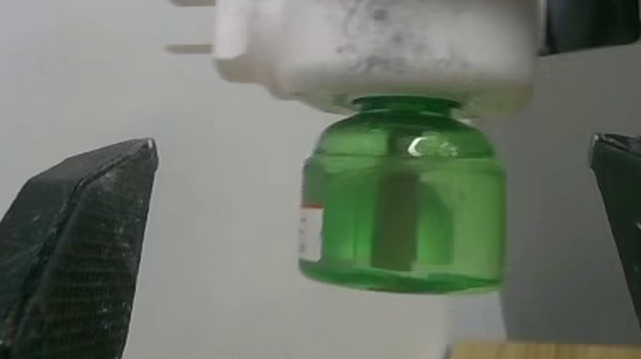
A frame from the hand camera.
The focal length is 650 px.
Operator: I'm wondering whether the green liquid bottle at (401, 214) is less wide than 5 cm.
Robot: yes
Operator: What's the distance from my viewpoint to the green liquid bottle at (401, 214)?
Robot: 11.8 cm
